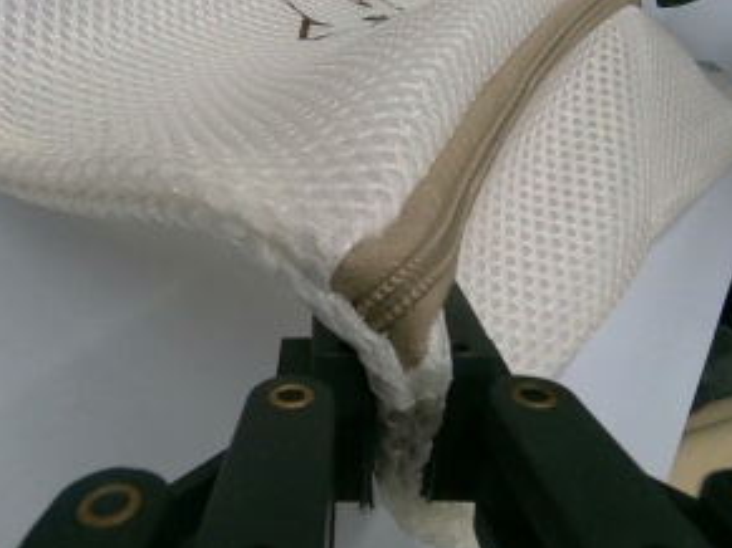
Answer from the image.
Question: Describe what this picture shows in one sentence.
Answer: A black gripper pinches the corner of a white mesh fabric item with a tan zipper, above a pale surface.

Question: what depth is the spot at pixel (240,81) at
Answer: 0.144 meters

Question: Let me know the depth of the tan zipper at pixel (496,139).
Answer: 0.122 meters

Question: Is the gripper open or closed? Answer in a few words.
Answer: Closed on the fabric

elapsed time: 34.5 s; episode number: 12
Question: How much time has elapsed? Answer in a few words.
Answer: 34.5 s

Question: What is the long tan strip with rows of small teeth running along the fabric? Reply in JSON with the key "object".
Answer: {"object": "zipper"}

